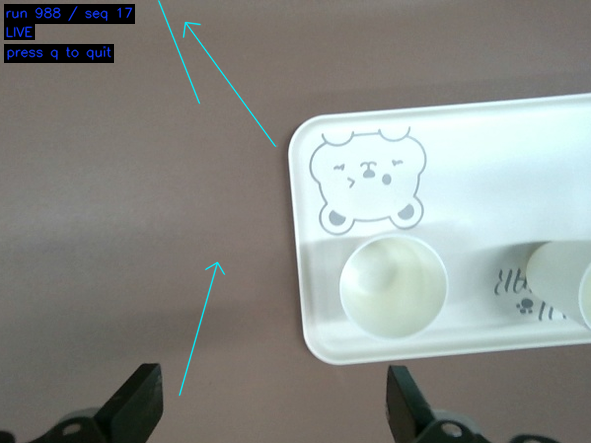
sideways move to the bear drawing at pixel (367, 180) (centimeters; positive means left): -7
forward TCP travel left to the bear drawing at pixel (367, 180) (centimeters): 19
